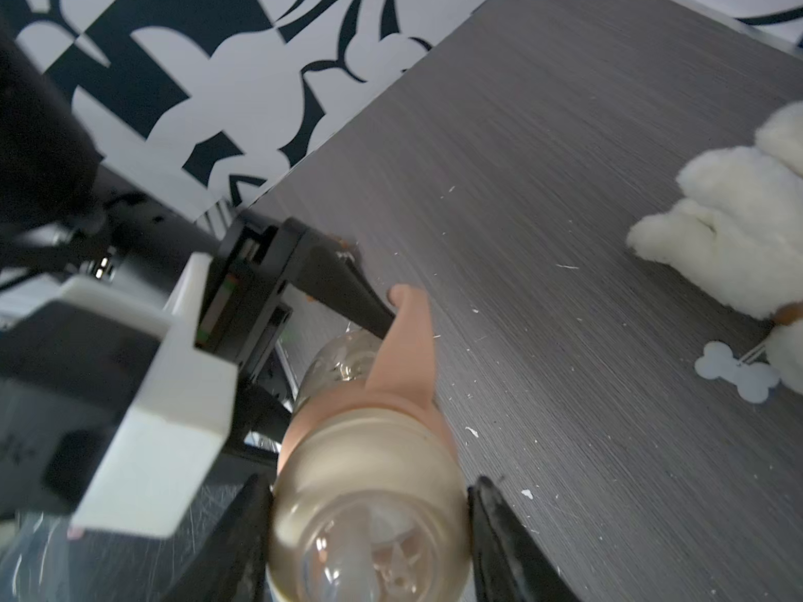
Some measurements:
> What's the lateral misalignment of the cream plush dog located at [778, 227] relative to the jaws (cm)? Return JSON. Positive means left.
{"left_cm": -30.0}
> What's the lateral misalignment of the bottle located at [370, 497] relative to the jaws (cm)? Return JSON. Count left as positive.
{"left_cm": 0.3}
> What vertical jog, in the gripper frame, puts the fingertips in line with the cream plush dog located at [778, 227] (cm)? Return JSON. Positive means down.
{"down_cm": -1.4}
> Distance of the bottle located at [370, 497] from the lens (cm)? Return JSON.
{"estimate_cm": 8.6}
